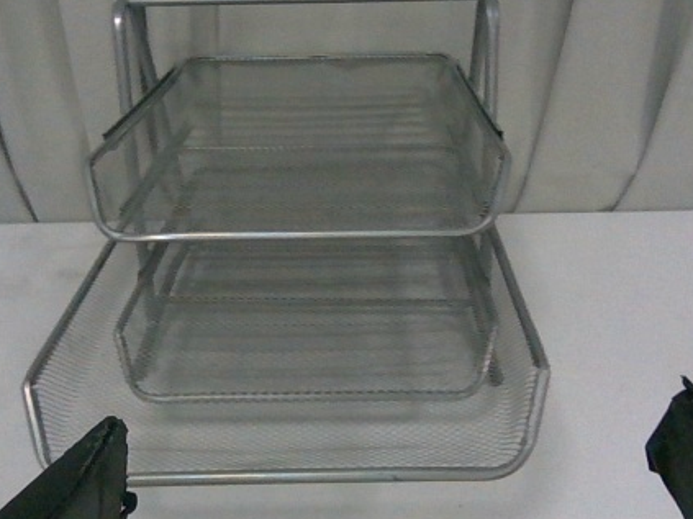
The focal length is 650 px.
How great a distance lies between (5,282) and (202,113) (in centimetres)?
25.9

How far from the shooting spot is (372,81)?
2.179 ft

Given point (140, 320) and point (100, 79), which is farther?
point (100, 79)

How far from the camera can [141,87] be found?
0.571m

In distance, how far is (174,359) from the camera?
20.71 inches

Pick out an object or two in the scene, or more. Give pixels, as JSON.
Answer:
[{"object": "rack", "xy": [297, 225]}]

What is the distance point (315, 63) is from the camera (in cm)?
65.0

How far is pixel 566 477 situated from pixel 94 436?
39.4 cm

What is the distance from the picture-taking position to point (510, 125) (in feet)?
2.302

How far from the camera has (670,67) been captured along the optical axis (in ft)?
2.104

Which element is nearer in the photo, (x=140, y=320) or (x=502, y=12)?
(x=140, y=320)

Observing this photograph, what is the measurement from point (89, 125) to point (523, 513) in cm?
53.9

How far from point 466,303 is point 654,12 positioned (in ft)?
1.078

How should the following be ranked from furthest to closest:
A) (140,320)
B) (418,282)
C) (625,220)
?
(625,220) > (418,282) > (140,320)

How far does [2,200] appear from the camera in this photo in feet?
2.322

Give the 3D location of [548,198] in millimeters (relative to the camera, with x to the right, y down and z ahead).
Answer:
(223, -67, 736)

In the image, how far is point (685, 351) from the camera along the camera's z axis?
0.547 metres

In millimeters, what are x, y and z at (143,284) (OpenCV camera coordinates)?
(-151, 18, 479)
